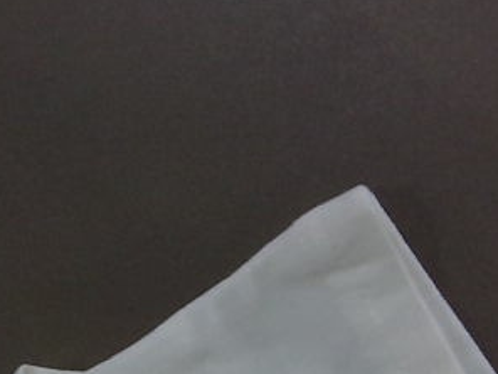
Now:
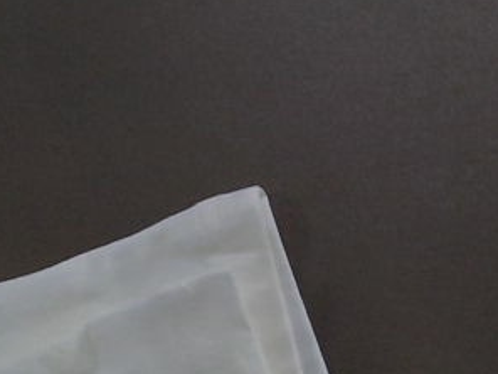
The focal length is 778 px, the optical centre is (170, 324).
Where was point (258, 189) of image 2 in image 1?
moved
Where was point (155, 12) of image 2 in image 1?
out of view
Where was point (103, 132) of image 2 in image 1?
[94, 24]
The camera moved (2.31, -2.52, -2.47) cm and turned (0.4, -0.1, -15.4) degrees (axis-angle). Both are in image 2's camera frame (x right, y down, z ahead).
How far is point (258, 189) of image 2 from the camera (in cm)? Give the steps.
Match in image 1: it moved, so can't triangulate
Depth ≈ 22.6 cm
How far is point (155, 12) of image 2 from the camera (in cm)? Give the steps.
Match in image 1: out of view, so can't triangulate
Depth ≈ 24.6 cm
